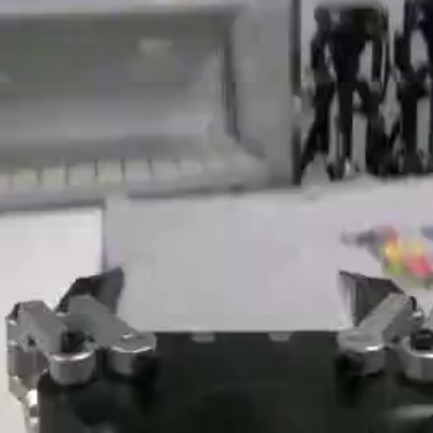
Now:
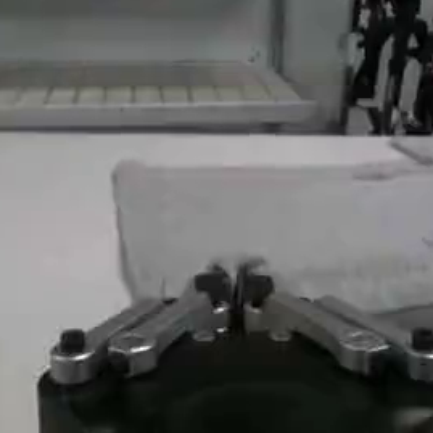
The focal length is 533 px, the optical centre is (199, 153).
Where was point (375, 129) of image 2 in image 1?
[332, 180]
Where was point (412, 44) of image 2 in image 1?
[356, 100]
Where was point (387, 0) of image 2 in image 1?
[329, 62]
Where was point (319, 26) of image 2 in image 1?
[266, 91]
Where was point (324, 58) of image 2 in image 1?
[273, 121]
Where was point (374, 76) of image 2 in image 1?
[325, 132]
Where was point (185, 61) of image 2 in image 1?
[146, 134]
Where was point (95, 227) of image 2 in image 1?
[54, 299]
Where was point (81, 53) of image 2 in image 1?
[43, 135]
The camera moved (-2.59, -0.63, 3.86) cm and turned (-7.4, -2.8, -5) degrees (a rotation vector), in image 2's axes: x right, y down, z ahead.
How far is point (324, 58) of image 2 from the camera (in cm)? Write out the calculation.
In image 1: (273, 121)
Lens distortion: small
Corrected for the turn = (273, 121) rotated by (7.4, 2.8, 5) degrees = (307, 58)
Shift in x = 307 − 324 = -17 px
Pixels from centre = 307 − 199 = 108 px
Depth = (focal length × move right − pixels from centre × move ahead) ÷ shift = (533 × (-2.59) − 108 × 3.86) ÷ (-17) = (-1380.47 − 416.88) ÷ (-17) = -1797.35 ÷ (-17) = 105.7 cm
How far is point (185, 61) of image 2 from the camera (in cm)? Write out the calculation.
In image 1: (146, 134)
Lens distortion: small
Corrected for the turn = (146, 134) rotated by (7.4, 2.8, 5) degrees = (177, 61)
Shift in x = 177 − 185 = -8 px, too small to triangulate
Estimated depth ≈ 139.5 cm
